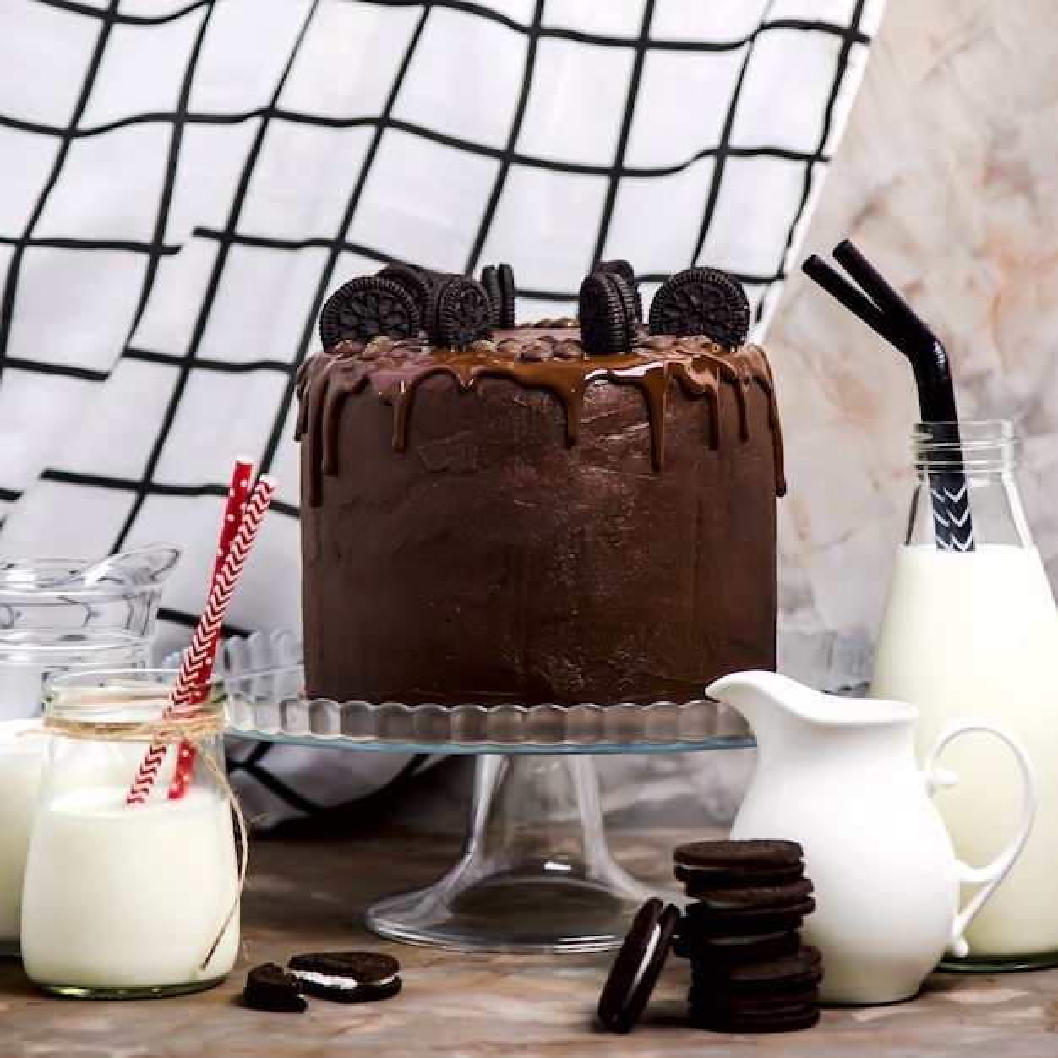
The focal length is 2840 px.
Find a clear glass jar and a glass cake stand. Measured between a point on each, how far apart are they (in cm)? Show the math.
Clear glass jar: at (124, 849), depth: about 107.5 cm
Glass cake stand: at (512, 790), depth: about 127.2 cm
Gap in the image plane: about 14.6 cm
Depth gap = 127.2 - 107.5 = 19.7 cm
Straight-line distance = sqrt(gap in the image plane^2 + depth gap^2) = sqrt(14.6^2 + 19.7^2) = 24.5 cm
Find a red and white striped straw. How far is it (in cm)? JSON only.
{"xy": [207, 629], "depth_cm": 111.3}
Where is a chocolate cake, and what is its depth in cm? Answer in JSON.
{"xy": [534, 492], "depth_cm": 113.9}
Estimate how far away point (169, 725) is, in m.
1.085
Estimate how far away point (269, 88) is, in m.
1.423
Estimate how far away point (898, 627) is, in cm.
114.3
